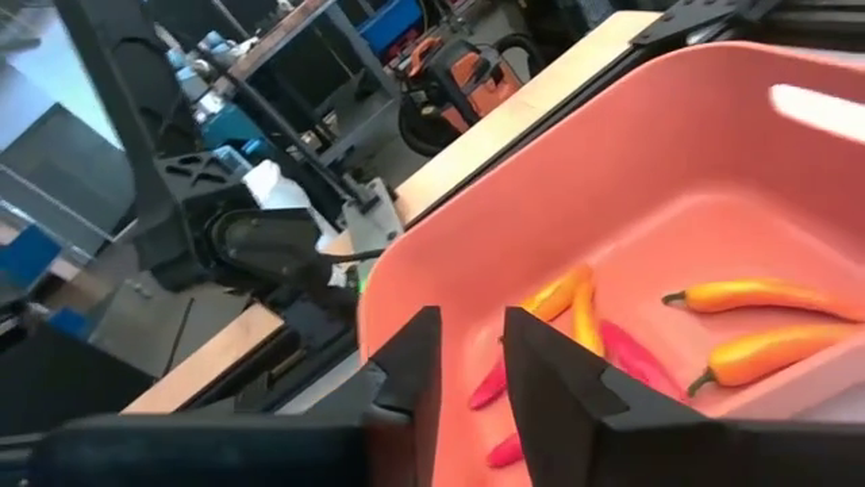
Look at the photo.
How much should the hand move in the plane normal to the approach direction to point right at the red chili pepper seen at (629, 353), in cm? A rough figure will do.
It's 8cm right and 6cm down.
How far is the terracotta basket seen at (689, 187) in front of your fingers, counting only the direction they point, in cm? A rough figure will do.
Around 14cm to go.
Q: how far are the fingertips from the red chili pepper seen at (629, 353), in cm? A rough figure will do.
My estimate: 12cm.
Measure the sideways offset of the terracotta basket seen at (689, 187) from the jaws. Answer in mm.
Something like 128mm right.
